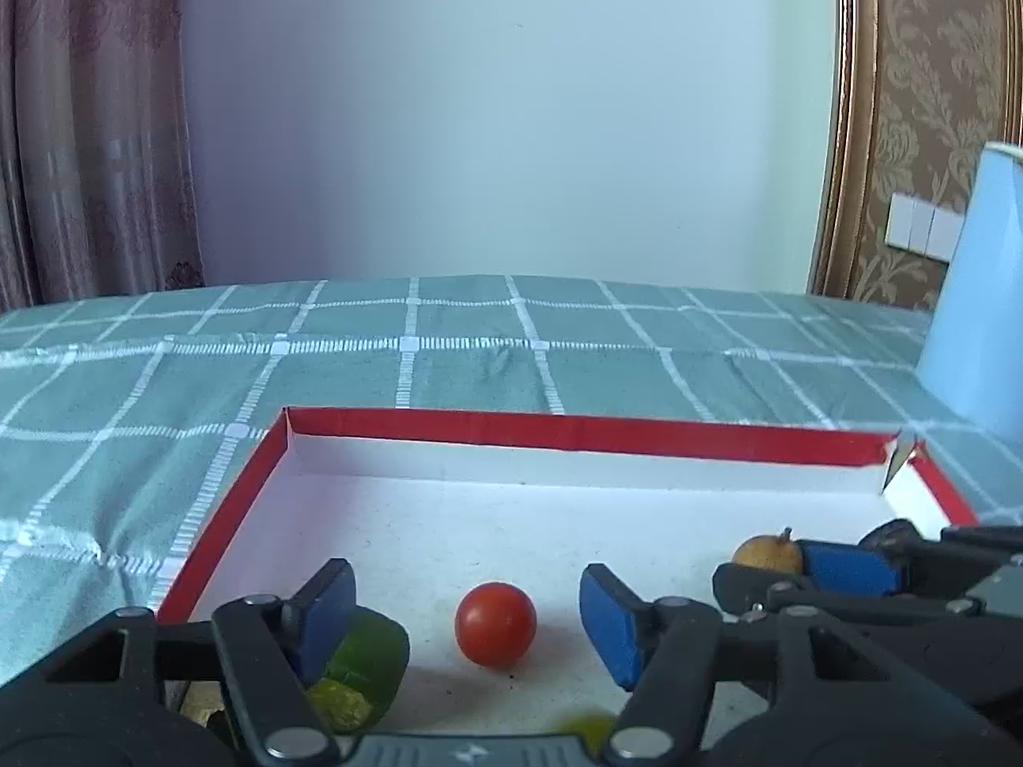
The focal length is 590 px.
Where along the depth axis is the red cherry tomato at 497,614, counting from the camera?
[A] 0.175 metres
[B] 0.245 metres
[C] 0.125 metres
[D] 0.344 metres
A
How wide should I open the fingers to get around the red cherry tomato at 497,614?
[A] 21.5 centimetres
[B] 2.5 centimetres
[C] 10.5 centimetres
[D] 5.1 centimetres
B
